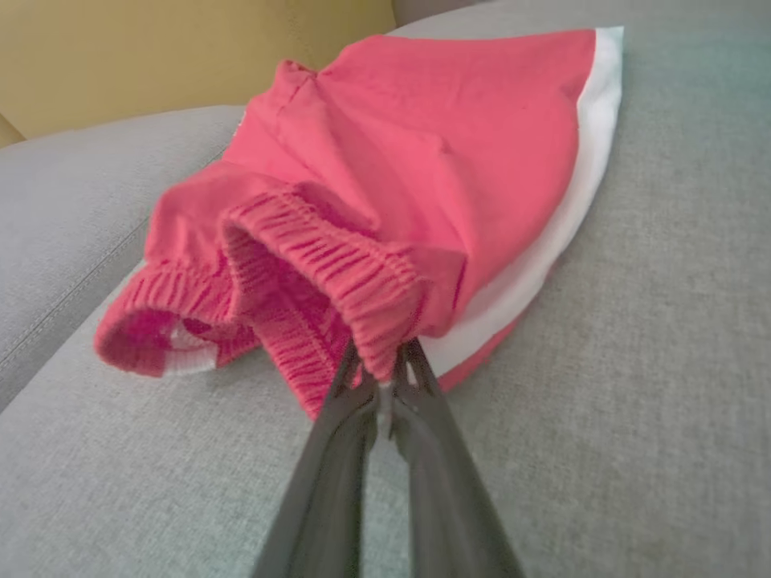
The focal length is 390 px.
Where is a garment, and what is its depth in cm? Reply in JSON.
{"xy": [348, 183], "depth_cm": 15.4}
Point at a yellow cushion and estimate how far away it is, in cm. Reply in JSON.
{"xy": [77, 63], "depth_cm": 78.9}
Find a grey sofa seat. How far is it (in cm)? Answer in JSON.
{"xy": [676, 408], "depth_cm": 10.5}
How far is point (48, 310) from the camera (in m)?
0.368
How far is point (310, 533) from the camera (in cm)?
5.6
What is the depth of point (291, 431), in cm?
13.3
